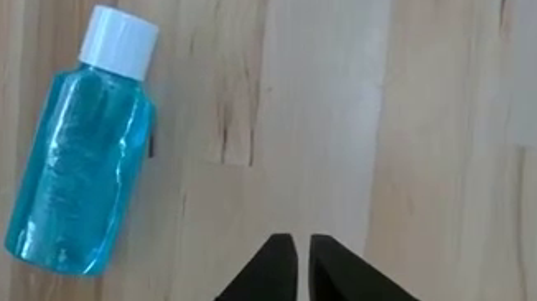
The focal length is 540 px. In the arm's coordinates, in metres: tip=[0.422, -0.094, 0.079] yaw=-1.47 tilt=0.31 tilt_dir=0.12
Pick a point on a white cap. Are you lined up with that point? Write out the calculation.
White cap: at (121, 33)
Going straight down, the gripper lands at: (280, 203)
Error right in the image ~ -0.052 m
Error up in the image ~ 0.058 m
Image right, in the arm's axes = (cos(yaw), sin(yaw)) = (cos(-1.47), sin(-1.47)) = (0.101, -0.995)
Image up, in the arm's axes = (-sin(yaw), cos(yaw)) = (0.995, 0.101)
Move = error right * image right + error up * image up = -0.052 * (0.101, -0.995) + 0.058 * (0.995, 0.101) = (0.052, 0.058) m
Goal = tip + move = (0.422, -0.094) + (0.052, 0.058) = (0.474, -0.036) m
Distance to move = sqrt(0.052**2 + 0.058**2) = 0.078 m
Lined up (within 0.02 m)? 0.078 >= 0.02, so no
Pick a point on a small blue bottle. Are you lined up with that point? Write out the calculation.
Small blue bottle: at (94, 124)
Going straight down, the gripper lands at: (280, 203)
Error right in the image ~ -0.062 m
Error up in the image ~ 0.028 m
Image right, in the arm's axes = (cos(yaw), sin(yaw)) = (cos(-1.47), sin(-1.47)) = (0.101, -0.995)
Image up, in the arm's axes = (-sin(yaw), cos(yaw)) = (0.995, 0.101)
Move = error right * image right + error up * image up = -0.062 * (0.101, -0.995) + 0.028 * (0.995, 0.101) = (0.022, 0.065) m
Goal = tip + move = (0.422, -0.094) + (0.022, 0.065) = (0.444, -0.029) m
Distance to move = sqrt(0.022**2 + 0.065**2) = 0.069 m
Lined up (within 0.02 m)? 0.069 >= 0.02, so no
